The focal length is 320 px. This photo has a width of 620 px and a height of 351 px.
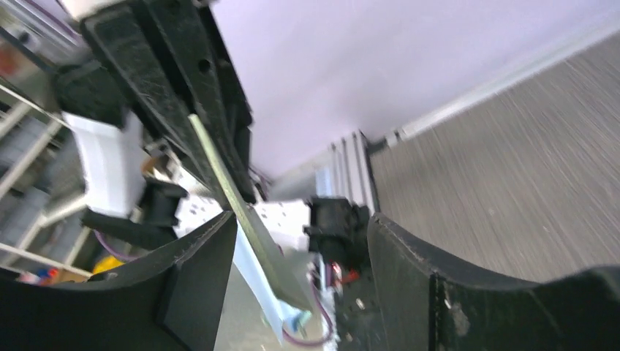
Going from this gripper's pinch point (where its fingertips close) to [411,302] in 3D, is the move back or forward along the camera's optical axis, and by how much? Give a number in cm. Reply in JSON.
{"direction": "back", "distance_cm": 6.1}

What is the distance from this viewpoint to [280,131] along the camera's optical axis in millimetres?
754

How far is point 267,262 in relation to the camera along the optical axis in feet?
0.50

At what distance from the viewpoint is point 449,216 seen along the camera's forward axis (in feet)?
1.63

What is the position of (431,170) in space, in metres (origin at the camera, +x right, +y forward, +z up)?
(0.225, 0.565, 0.017)

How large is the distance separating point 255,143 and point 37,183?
3487 mm

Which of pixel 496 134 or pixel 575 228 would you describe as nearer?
pixel 575 228

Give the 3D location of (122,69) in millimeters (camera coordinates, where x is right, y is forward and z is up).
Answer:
(-95, 163, 57)

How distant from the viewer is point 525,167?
0.46m

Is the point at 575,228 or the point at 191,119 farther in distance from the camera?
the point at 575,228

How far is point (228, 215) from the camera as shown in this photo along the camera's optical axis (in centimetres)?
13.9

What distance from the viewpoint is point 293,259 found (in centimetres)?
65.5

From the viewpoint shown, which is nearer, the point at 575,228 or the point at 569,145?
the point at 575,228

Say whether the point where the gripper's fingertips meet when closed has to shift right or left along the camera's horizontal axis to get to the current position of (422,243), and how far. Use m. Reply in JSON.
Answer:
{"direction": "right", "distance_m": 0.040}

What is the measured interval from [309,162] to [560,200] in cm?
51.5

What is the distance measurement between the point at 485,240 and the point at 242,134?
39.1cm

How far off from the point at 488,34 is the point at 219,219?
64.0 cm

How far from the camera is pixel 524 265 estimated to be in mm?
398

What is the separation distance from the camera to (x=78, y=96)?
0.27m

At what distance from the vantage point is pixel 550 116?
48.1cm

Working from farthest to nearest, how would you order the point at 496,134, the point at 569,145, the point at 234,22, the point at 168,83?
the point at 234,22, the point at 496,134, the point at 569,145, the point at 168,83

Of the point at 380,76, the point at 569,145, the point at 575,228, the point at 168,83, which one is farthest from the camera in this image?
the point at 380,76

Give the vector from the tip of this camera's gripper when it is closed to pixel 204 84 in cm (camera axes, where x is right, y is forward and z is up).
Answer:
(-5.2, 2.1, 6.9)

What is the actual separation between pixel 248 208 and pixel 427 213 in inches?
16.69

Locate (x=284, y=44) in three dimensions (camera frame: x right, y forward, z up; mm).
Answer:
(-41, 592, 254)

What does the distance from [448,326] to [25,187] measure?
4071 mm

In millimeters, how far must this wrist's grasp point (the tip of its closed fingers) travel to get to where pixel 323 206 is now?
333
